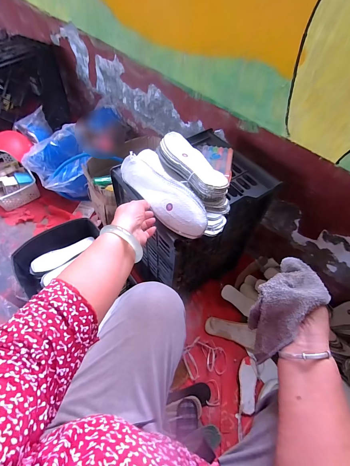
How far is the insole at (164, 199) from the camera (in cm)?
51.5
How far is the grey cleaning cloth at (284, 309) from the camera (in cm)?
35.7
